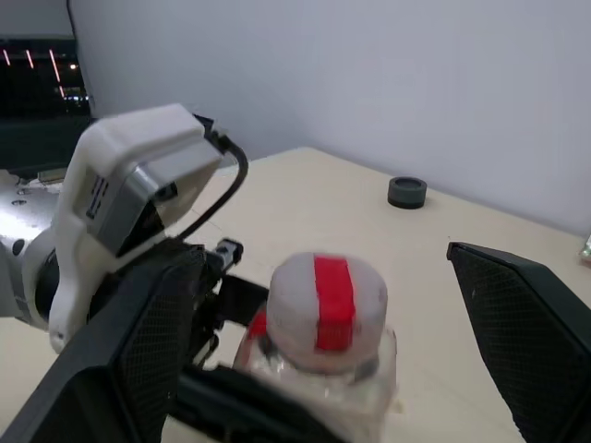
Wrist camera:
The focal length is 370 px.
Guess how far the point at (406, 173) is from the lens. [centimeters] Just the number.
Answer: 72.6
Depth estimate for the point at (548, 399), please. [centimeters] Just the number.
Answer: 6.4
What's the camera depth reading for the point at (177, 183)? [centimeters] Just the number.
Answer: 12.7
